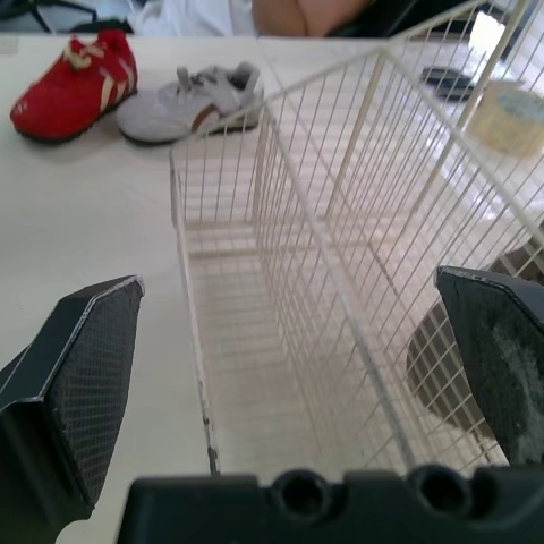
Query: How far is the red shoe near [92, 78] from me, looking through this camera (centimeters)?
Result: about 45.6 cm
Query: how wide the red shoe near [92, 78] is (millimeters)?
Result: about 73 mm
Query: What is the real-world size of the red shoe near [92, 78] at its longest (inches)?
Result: about 6.0 in
